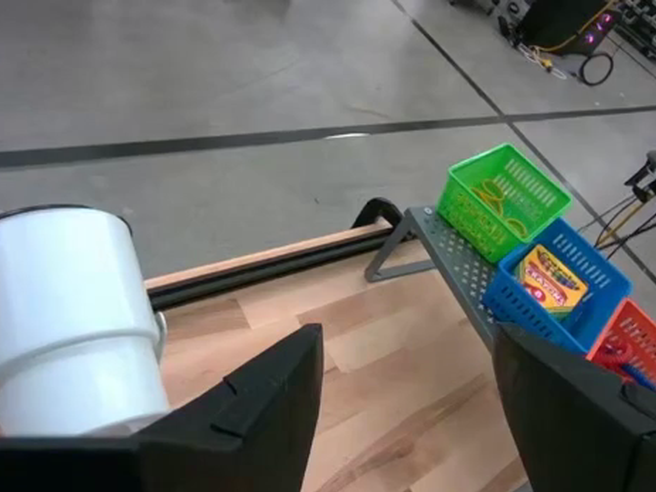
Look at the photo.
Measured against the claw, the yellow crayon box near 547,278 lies right.
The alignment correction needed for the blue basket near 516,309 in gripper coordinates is 129 mm to the right and 140 mm down.
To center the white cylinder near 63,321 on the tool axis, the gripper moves 197 mm to the left and 73 mm down.
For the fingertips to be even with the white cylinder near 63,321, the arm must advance 148 mm.
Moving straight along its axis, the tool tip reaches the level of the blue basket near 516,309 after 302 mm.
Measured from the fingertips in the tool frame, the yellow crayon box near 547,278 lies 174 mm to the right, 127 mm down and 349 mm forward.
